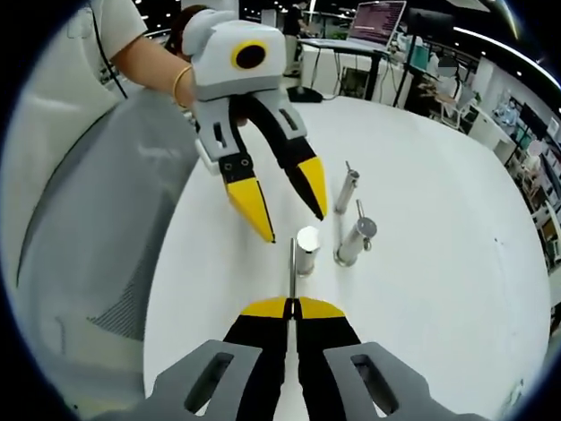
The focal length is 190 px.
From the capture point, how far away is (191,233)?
0.21 m

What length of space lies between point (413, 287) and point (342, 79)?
216.3cm

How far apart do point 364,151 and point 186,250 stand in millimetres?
319

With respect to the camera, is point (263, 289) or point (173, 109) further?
point (173, 109)

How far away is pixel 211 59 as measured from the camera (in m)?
0.10

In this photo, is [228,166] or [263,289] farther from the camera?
[263,289]

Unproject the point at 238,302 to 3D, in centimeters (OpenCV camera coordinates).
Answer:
(-4.1, 8.9, 16.7)

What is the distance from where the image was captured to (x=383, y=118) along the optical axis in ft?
1.32

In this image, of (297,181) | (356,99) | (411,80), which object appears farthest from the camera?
(411,80)

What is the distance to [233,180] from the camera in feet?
0.41

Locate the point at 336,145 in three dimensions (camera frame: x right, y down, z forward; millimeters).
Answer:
(99, -116, 314)

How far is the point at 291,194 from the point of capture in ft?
0.81

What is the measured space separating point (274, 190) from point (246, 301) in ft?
0.47

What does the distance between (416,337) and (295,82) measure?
3429 mm

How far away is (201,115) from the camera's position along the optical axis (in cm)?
12.9

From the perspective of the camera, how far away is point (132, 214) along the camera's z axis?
207mm

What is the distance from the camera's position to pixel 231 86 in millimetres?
127
